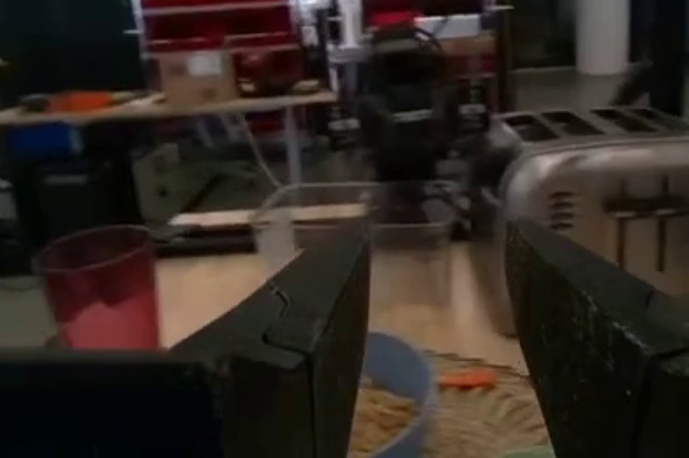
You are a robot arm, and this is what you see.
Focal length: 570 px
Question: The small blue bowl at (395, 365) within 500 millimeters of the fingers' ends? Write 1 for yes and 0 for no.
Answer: 1

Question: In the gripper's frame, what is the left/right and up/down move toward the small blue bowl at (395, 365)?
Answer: left: 12 millimeters, then down: 246 millimeters

